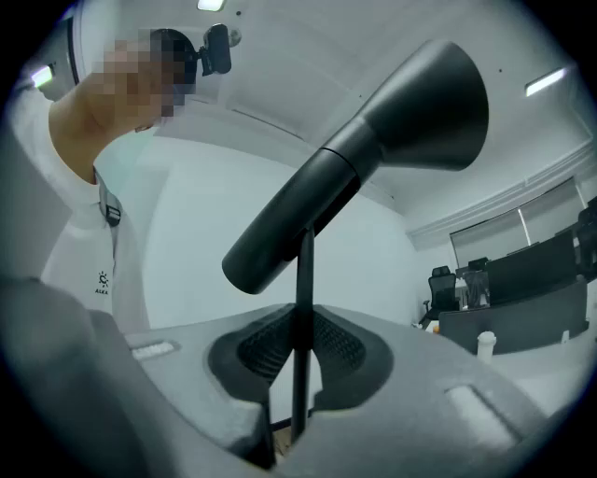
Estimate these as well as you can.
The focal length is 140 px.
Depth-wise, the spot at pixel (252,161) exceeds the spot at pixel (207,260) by 1.4 feet.
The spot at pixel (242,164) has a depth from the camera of 3.8 feet.
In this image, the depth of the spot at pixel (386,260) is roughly 6.3 feet.
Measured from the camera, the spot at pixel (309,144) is 6.8 feet away.
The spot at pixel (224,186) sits 3.3 feet from the camera.
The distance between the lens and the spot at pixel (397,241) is 7.8 feet.
